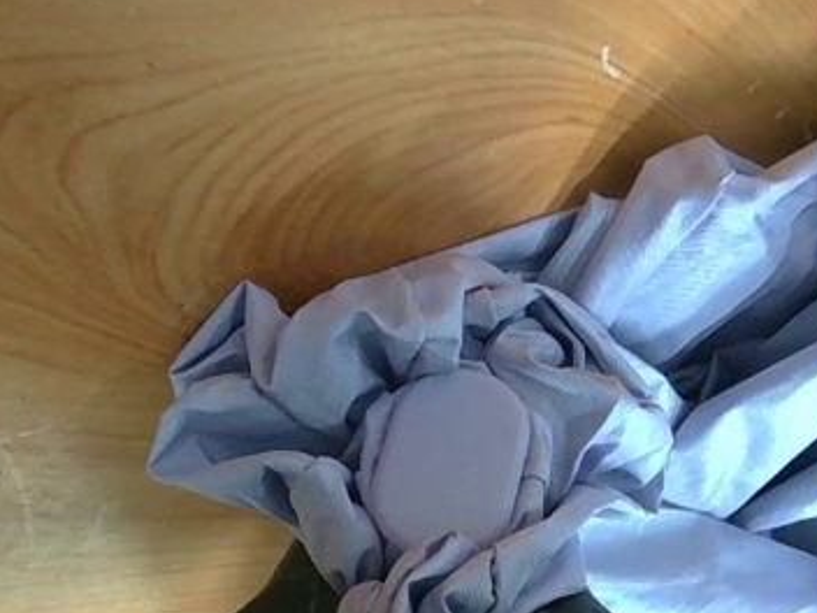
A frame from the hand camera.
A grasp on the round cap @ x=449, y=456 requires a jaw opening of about 1.6 cm.
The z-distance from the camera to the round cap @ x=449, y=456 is 11.3 cm.
